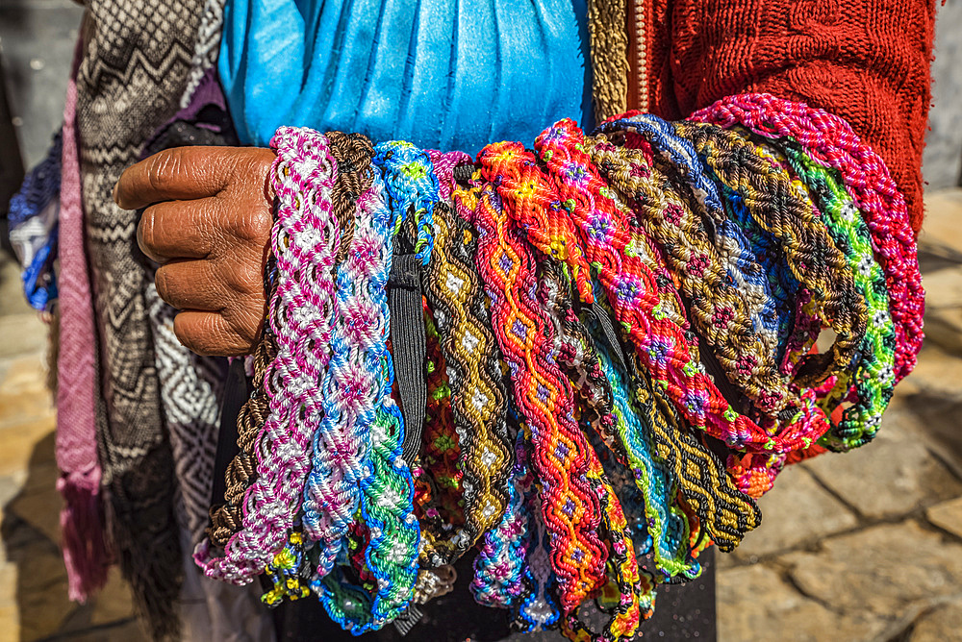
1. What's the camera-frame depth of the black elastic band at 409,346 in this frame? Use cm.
38.3 cm.
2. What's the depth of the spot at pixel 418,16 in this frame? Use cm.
43.3 cm.
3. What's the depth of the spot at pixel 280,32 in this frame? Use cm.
45.4 cm.
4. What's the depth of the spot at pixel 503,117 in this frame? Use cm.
44.7 cm.
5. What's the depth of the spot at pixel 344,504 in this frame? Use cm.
37.9 cm.
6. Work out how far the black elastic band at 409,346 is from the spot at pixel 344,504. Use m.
0.073 m.
